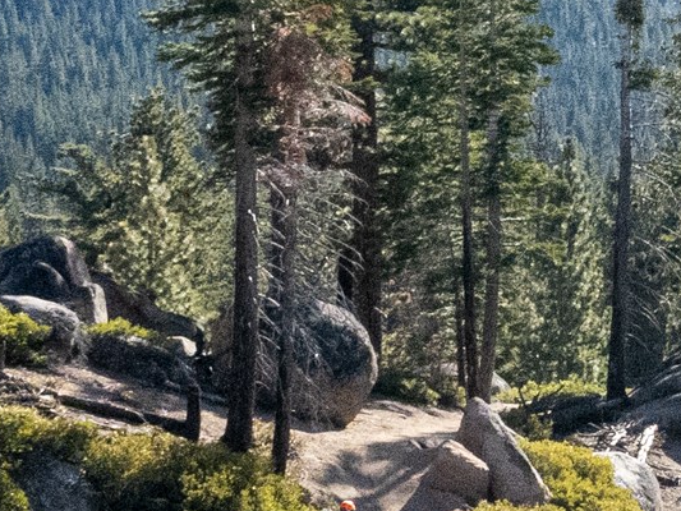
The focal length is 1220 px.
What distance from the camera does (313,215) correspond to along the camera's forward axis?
2607 centimetres

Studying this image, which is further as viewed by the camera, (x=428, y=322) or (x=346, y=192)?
(x=428, y=322)

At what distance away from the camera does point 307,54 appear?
24.8 m

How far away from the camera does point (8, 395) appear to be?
2603cm

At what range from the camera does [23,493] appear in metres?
21.4

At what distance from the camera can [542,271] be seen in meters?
65.8

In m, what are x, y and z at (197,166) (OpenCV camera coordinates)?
(-7.59, -4.74, 65.61)

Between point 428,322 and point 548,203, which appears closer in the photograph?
point 428,322

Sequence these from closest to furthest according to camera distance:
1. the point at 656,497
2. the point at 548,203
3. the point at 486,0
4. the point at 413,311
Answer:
the point at 656,497, the point at 486,0, the point at 413,311, the point at 548,203

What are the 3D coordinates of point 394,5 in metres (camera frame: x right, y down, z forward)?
(1.60, -7.30, 35.74)

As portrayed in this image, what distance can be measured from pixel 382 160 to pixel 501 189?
410cm

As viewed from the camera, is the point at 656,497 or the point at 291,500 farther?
the point at 656,497

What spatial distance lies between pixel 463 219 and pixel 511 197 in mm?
2188

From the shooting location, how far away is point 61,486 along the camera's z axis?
72.3 feet

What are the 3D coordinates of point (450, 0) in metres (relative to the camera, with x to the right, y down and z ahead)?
(3.23, -7.42, 35.52)

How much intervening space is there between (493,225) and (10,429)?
19.9m

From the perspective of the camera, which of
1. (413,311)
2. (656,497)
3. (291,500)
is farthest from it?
(413,311)

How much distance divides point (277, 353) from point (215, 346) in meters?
5.07

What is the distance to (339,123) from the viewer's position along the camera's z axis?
28343mm

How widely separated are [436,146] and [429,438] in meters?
11.3

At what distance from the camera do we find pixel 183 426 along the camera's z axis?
2686cm

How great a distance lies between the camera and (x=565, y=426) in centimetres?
3713

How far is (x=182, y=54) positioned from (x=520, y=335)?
41234 mm
